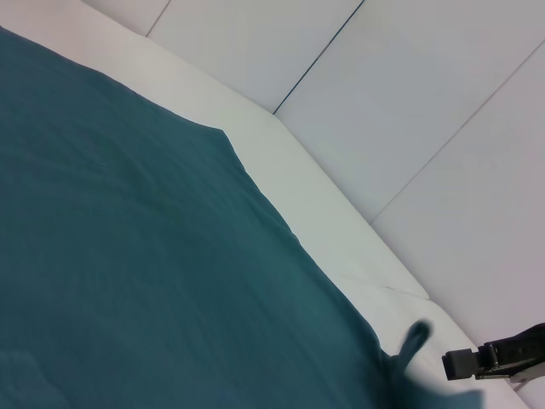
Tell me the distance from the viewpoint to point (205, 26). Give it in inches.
38.3in.
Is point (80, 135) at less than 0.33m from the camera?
No.
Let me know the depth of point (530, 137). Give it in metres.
0.880m.
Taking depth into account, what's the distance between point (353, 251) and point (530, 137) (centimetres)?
37.2cm.
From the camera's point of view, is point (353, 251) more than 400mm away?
Yes.
